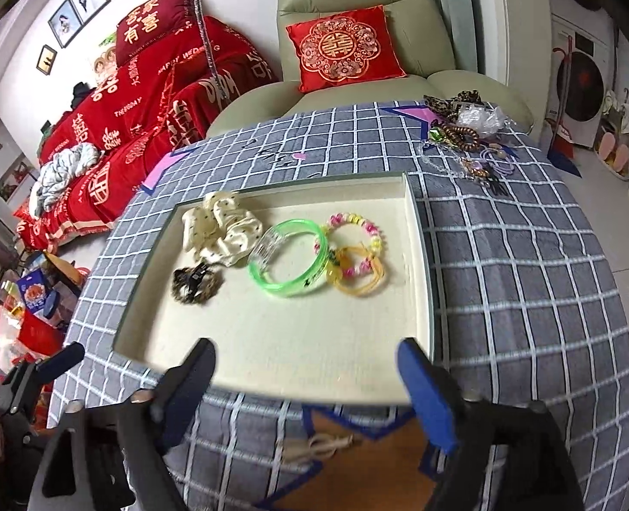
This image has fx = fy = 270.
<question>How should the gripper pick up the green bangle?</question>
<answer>Grip its rim gently.</answer>
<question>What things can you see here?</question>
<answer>Tray, scrunchies, bangle, beaded bracelet, checked cloth, red cushion, armchair, sofa, washing machine.</answer>
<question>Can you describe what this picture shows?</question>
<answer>A gripper reaches over a table with a checked cloth, where a shallow tray holds hair ties and bracelets, with a red-covered sofa and a green armchair behind it.</answer>
<question>How far would I have to move to get from the beige clip @ (326, 445) to the cream dotted scrunchie @ (220, 230) in a straight line? Answer in a sentence.</question>
<answer>The vector from the beige clip @ (326, 445) to the cream dotted scrunchie @ (220, 230) has a length of 0.234m.</answer>
